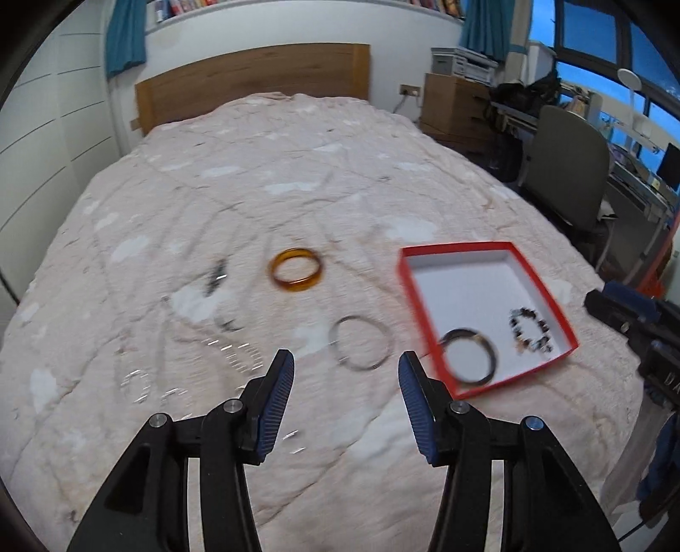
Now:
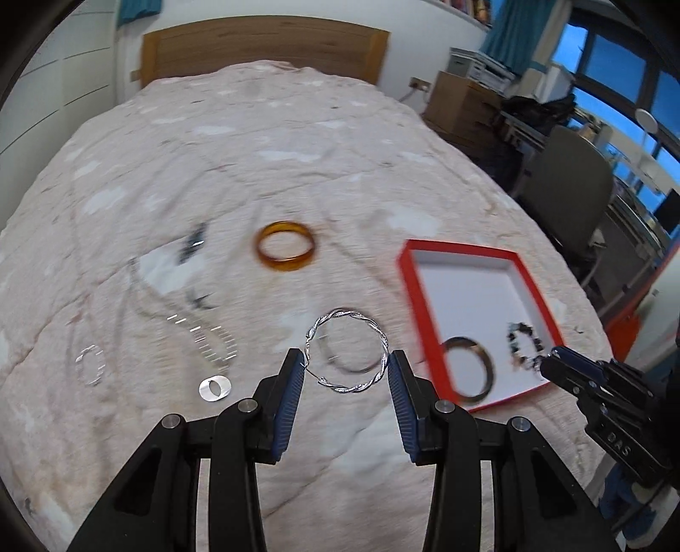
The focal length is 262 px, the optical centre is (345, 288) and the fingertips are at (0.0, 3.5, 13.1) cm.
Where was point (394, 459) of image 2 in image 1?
[403, 442]
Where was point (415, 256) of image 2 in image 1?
[410, 262]
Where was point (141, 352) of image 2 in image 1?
[181, 371]
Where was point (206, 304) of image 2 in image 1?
[233, 327]
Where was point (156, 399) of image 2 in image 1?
[195, 408]
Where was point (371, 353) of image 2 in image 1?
[377, 352]
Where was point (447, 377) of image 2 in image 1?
[450, 366]
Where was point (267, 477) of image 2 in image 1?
[291, 464]
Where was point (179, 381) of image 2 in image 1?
[214, 391]
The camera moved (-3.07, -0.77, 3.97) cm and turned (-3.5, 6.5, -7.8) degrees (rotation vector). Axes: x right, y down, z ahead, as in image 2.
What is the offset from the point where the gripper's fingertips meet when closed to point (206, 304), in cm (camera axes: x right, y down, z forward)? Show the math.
Same point in image 1: (233, 327)
Lens distortion: too large to triangulate
Depth by eye ≈ 23.4 cm
Right of the camera ≈ -13.8 cm
Down from the camera ≈ 1.6 cm
Offset = (right, down, depth) − fingertips = (-13.8, 1.6, 23.4) − (0.0, 3.5, 13.1) = (-13.8, -1.9, 10.3) cm
Would the fingertips close on that exact spot? no
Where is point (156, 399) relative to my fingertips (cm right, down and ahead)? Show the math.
Same point in image 1: (195, 408)
Lens distortion: too large to triangulate
Depth by eye ≈ 16.9 cm
Right of the camera ≈ -16.5 cm
Down from the camera ≈ 9.7 cm
Offset = (right, down, depth) − fingertips = (-16.5, 9.7, 16.9) − (0.0, 3.5, 13.1) = (-16.5, 6.2, 3.8) cm
Would the fingertips close on that exact spot? no
